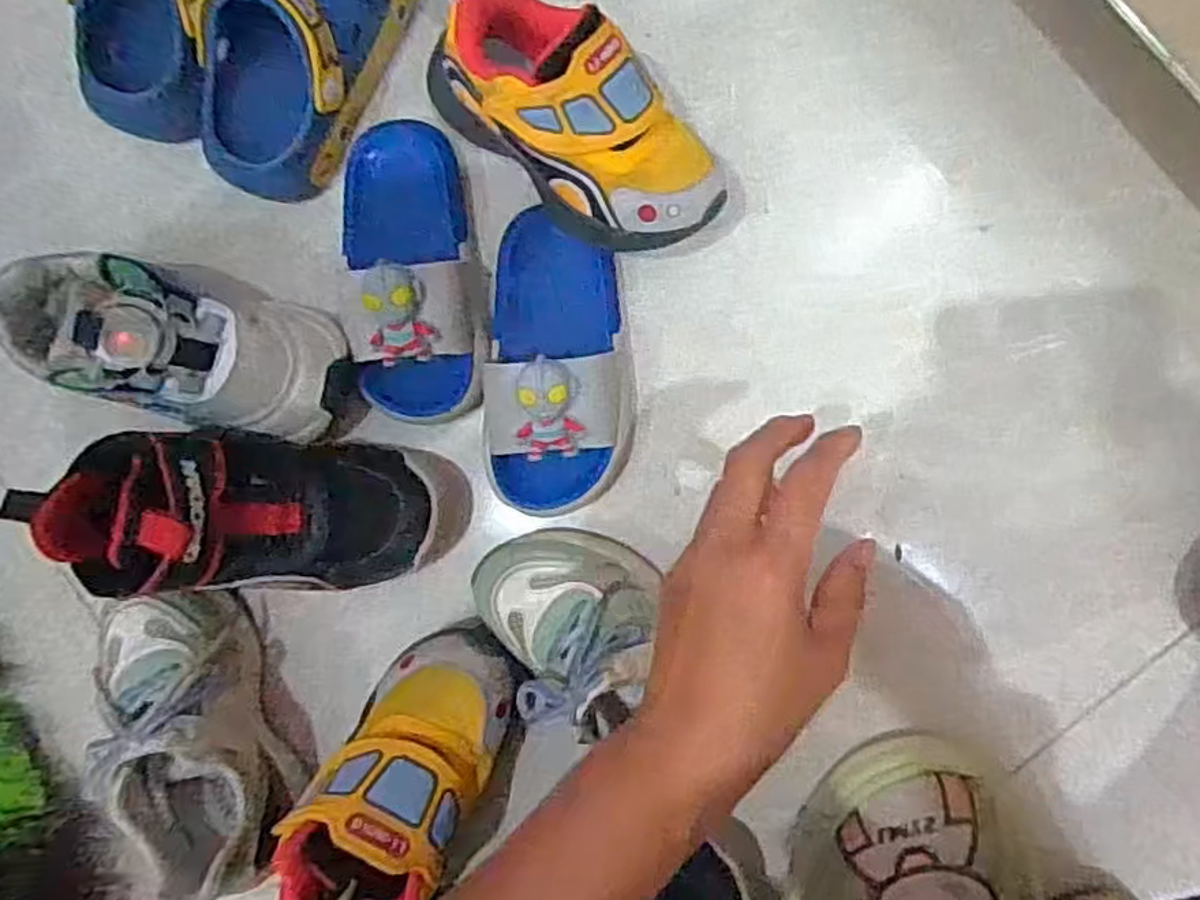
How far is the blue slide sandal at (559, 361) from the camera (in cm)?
45.9
